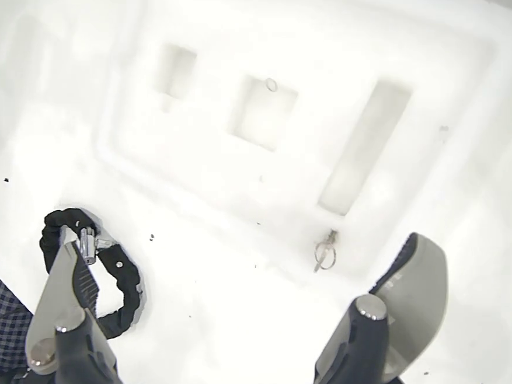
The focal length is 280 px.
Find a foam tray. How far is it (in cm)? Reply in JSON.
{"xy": [274, 35], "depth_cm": 20.4}
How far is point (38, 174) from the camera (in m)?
0.415
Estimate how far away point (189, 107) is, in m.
0.248
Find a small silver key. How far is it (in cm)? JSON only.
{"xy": [323, 254], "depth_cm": 21.6}
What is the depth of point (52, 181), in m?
0.404
